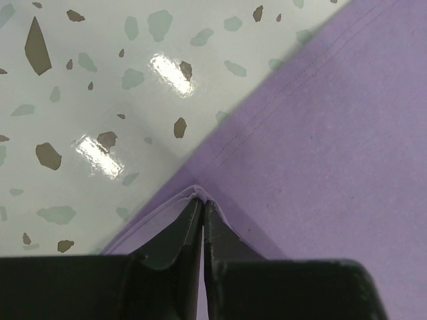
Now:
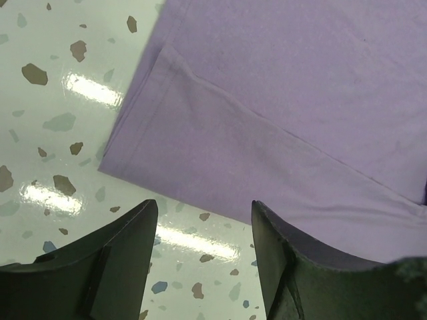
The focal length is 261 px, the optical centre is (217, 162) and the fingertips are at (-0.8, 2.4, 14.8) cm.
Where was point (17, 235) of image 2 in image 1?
out of view
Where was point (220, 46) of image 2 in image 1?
[281, 182]
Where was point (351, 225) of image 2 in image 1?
out of view
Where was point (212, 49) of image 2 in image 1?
[269, 183]
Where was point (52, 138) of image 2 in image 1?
[42, 228]
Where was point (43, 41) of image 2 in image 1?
[70, 122]
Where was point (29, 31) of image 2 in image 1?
[59, 107]
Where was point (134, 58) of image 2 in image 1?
[168, 166]
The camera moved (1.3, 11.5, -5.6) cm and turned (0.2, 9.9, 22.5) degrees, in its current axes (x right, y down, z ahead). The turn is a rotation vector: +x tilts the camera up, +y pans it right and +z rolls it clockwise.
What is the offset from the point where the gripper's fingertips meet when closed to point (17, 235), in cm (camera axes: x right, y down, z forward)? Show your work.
Same point in image 1: out of view, so can't triangulate
Estimated depth ≈ 21.1 cm
Right of the camera ≈ -16.5 cm
Down from the camera ≈ 6.0 cm
From the fingertips = (right, down, depth) - fingertips = (-16.5, 6.0, 21.1) - (-0.8, 2.4, 14.8) = (-15.7, 3.6, 6.3) cm
Between the fingers? no
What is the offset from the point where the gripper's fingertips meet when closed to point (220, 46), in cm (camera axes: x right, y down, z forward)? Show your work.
Same point in image 1: (281, 182)
Lens distortion: small
Corrected for the turn = (281, 182) rotated by (-0.2, -9.9, -22.5) degrees = (239, 166)
Shift in y = 166 - 46 = 120 px
Pixels from centre = 166 - 162 = 4 px
Depth = (focal length · move down - pixels from centre · move ahead) / shift = (261 · 11.5 - 4 · (-5.6)) / 120 = (3001.5 - (-22.4)) / 120 = 3023.9 / 120 = 25.2 cm
Right of the camera = (x - centre x) · depth / focal length = (220 - 217) · 25.2 / 261 = 0.3 cm
Down from the camera = (y - centre y) · depth / focal length = (46 - 162) · 25.2 / 261 = -11.2 cm
From the fingertips = (right, down, depth) - fingertips = (0.3, -11.2, 25.2) - (-0.8, 2.4, 14.8) = (1.1, -13.6, 10.4) cm
Between the fingers? no
